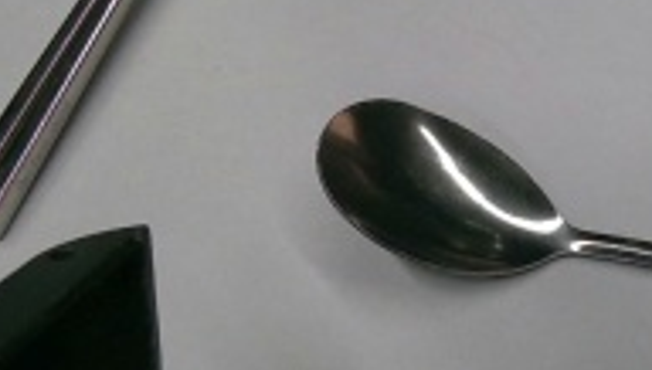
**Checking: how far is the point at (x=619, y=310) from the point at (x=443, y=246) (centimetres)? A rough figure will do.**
~3cm

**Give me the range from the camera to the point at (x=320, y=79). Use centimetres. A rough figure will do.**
~19cm

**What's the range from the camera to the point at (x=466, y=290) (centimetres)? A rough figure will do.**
~14cm

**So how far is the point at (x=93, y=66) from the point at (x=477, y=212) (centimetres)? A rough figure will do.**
~11cm

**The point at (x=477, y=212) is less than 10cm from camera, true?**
no

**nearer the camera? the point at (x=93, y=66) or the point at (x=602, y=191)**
the point at (x=602, y=191)

